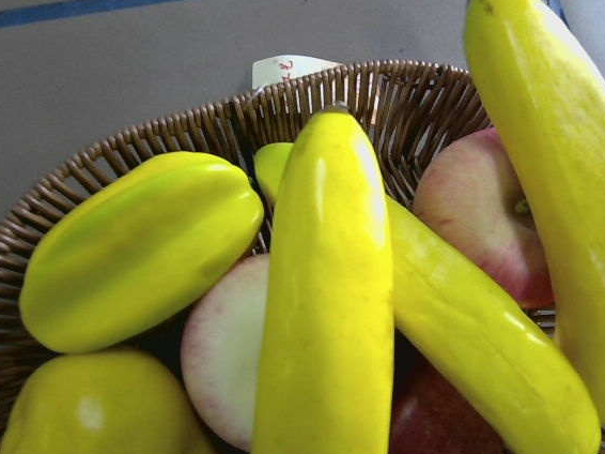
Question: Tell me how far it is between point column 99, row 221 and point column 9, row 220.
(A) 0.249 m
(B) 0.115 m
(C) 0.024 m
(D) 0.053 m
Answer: D

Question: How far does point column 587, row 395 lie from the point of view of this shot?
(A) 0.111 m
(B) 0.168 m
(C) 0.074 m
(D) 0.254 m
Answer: B

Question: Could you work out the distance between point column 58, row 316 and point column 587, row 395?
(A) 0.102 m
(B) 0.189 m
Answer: B

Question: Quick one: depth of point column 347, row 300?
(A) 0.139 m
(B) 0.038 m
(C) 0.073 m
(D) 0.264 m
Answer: A

